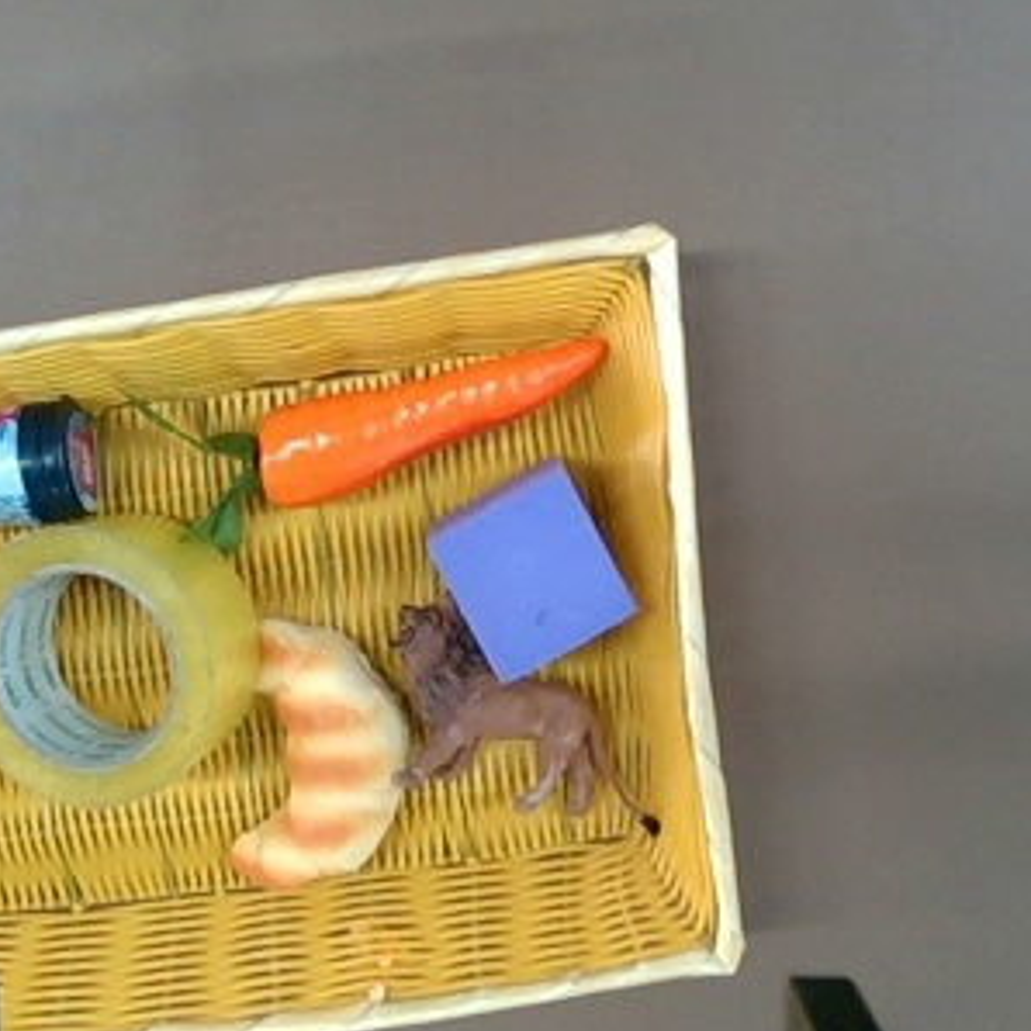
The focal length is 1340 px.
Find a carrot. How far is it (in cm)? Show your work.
Location: (333, 444)
Edge pixels: (259, 463), (556, 396)
Size in the image = √((556 - 259)² + (463 - 396)²) = 304 px
Real size ≈ 11.7 cm
Distance from the camera = focal length × real size / size in the image = 1340 × 11.7 / 304 = 51.6 cm
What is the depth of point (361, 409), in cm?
51.3
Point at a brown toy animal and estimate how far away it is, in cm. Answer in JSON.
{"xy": [465, 704], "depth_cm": 53.8}
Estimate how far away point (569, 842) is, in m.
0.57
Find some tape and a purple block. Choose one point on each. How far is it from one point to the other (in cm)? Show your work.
Tape: pixel (25, 714), depth ≈ 53.3 cm
Purple block: pixel (527, 565), depth ≈ 50.3 cm
Gap across the image ≈ 20.8 cm
Depth gap = 53.3 - 50.3 = 3.0 cm
Straight-line distance = √(gap across the image² + depth gap²) = √(20.8² + 3.0²) = 21.0 cm
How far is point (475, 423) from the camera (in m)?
0.52
